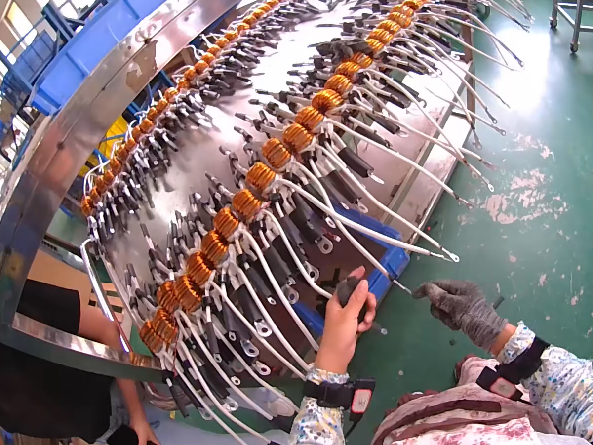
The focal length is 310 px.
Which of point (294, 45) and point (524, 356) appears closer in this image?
point (524, 356)

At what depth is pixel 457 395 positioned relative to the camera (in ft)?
1.225

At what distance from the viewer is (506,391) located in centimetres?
28.3

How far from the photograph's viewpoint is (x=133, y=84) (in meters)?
0.274

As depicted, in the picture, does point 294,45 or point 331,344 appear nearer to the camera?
point 331,344

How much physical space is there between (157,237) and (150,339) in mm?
333

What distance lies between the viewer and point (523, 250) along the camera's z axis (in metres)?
1.106

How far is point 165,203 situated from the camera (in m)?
0.794

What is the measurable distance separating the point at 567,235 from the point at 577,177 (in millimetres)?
365

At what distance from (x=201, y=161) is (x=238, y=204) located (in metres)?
0.342

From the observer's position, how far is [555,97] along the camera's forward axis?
1334 millimetres

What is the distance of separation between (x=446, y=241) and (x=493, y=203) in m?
0.309

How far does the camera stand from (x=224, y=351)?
472 millimetres

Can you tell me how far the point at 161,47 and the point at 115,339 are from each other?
0.633 m

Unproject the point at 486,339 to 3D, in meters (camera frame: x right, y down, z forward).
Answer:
(0.232, 0.156, 0.310)

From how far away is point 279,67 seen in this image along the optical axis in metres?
0.856

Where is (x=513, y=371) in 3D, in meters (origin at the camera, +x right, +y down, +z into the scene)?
(0.268, 0.204, 0.284)

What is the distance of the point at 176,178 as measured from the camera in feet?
2.759

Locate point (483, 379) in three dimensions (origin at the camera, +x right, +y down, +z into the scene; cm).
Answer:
(23.4, 21.7, 30.6)

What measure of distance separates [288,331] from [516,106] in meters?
1.950
